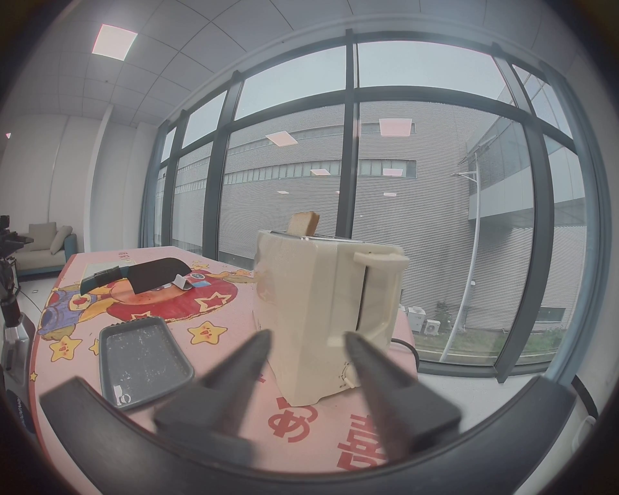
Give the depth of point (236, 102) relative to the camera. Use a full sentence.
From where the picture was taken, point (236, 102) is about 5.2 ft away.

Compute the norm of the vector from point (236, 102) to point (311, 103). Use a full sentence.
In the real scene, point (236, 102) and point (311, 103) are separated by 3.8 ft, point to point.

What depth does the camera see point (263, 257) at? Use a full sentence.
Along the camera's viewing axis, point (263, 257) is 0.7 ft out.

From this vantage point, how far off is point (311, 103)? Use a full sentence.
The estimated depth of point (311, 103) from the camera is 3.8 ft.

